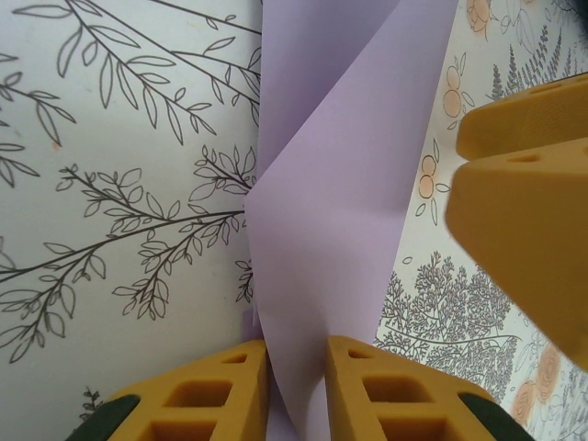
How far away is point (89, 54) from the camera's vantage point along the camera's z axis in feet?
0.22

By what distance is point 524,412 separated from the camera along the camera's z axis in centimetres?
21.0

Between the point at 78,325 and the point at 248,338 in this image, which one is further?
the point at 248,338

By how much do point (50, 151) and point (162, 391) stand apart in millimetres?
48

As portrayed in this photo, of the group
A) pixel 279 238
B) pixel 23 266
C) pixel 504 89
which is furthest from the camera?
pixel 504 89

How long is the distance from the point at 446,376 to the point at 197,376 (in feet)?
0.16

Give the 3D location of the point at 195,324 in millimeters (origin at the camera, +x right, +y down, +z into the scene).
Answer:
(-22, 24, 84)

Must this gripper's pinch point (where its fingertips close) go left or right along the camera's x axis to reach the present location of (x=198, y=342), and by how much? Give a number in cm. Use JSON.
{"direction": "left", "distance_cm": 2.3}

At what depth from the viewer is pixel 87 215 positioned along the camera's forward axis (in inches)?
2.72

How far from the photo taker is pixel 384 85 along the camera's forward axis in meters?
0.10

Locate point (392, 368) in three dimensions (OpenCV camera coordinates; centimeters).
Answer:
(2.1, 3.0, 7.2)

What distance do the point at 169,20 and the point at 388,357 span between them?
8.5cm

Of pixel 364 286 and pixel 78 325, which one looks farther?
pixel 364 286

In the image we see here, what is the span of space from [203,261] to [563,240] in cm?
6.9

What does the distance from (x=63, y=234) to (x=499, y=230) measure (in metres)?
0.08

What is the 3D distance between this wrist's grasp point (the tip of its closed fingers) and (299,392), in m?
0.01

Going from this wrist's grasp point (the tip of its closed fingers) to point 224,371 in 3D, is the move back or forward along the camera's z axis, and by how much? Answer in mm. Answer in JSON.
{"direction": "back", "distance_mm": 21}

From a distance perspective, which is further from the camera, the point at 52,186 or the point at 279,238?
the point at 279,238

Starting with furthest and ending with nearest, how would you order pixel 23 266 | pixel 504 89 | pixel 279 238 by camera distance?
pixel 504 89 → pixel 279 238 → pixel 23 266

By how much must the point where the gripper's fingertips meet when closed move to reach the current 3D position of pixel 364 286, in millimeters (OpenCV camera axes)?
(19, -16, 10)

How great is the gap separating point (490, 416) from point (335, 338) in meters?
0.04

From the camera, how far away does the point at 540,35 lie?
18.9cm

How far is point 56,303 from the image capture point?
0.220 ft

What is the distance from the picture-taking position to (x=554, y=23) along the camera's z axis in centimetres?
19.8

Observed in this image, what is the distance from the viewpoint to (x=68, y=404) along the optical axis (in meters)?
0.07

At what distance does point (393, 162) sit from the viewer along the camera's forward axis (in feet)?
0.34

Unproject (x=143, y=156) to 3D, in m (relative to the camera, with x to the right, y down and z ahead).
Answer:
(-0.030, -0.013, 0.075)
